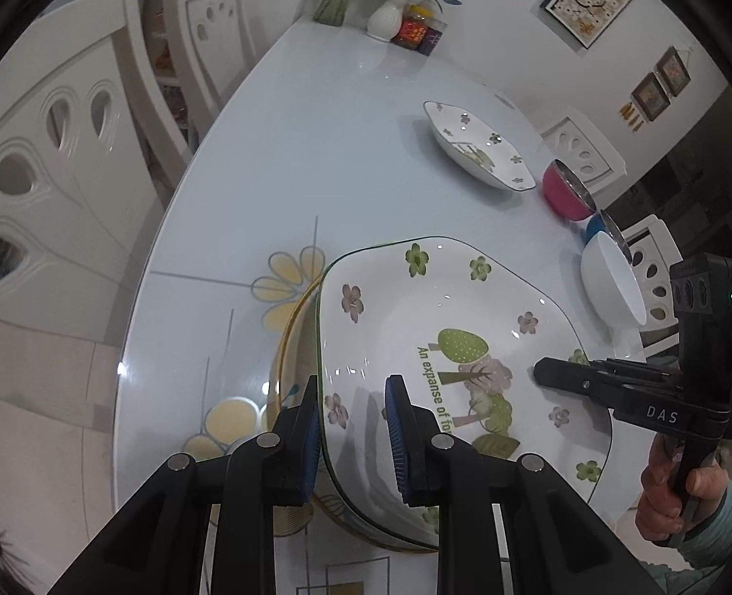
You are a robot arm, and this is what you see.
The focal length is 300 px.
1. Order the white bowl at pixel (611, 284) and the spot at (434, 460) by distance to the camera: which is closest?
The spot at (434, 460)
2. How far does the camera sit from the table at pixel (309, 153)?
Approximately 0.262m
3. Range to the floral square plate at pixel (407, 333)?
Approximately 0.164m
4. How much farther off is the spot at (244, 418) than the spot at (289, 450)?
Approximately 0.071m
